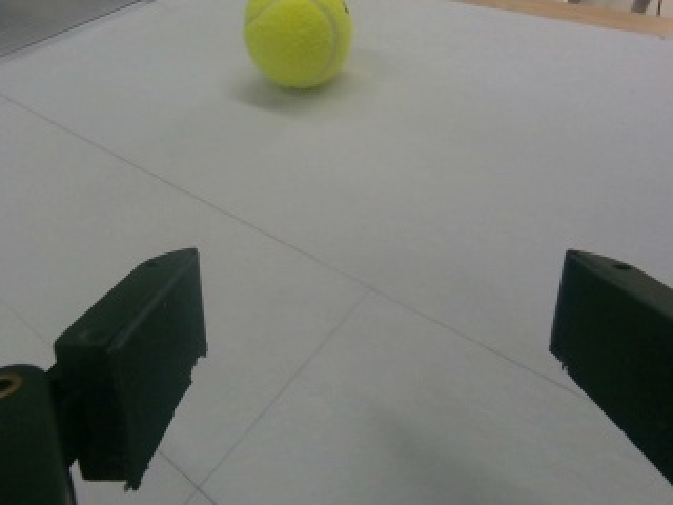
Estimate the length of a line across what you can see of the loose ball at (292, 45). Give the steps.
True size ~ 6.1 cm
Edge pixels: (247, 45), (350, 45)
Size in the image = 350 - 247 = 103 px
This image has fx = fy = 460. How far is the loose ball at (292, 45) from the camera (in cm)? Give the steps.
Depth = focal length * true size / size in the image = 460 * 6.1 / 103 = 27.2 cm
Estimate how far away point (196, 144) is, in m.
0.265
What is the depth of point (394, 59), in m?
0.325
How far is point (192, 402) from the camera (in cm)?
15.5
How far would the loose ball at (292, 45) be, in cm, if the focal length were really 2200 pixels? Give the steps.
Depth = focal length * true size / size in the image = 2200 * 6.1 / 103 = 130.3 cm
